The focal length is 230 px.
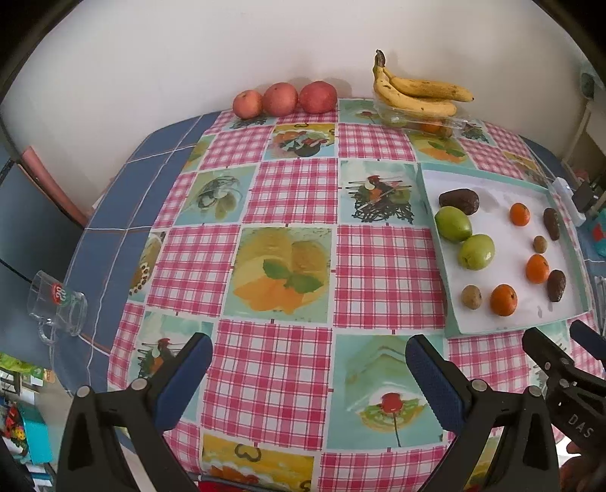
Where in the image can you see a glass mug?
(59, 305)

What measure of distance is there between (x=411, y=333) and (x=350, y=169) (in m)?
0.240

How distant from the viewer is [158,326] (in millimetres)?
244

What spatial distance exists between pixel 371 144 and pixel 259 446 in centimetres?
43.8

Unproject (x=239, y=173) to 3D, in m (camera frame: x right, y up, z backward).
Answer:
(-0.109, 0.151, -0.346)

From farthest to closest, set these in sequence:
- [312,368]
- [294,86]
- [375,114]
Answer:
[294,86]
[375,114]
[312,368]

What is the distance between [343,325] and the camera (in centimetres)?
22.7

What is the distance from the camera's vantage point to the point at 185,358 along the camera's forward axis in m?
0.077

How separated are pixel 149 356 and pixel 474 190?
513 mm

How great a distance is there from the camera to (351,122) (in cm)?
38.6

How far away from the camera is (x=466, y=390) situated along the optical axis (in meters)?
0.058

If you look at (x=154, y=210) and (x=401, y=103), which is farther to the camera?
(x=154, y=210)

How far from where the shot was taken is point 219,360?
22.0 cm

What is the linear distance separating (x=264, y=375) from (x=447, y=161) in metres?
0.404

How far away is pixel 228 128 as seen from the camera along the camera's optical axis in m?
0.426

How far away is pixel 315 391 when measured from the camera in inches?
7.75

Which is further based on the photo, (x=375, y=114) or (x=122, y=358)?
(x=375, y=114)

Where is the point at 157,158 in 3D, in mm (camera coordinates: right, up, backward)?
(-359, 259, -431)
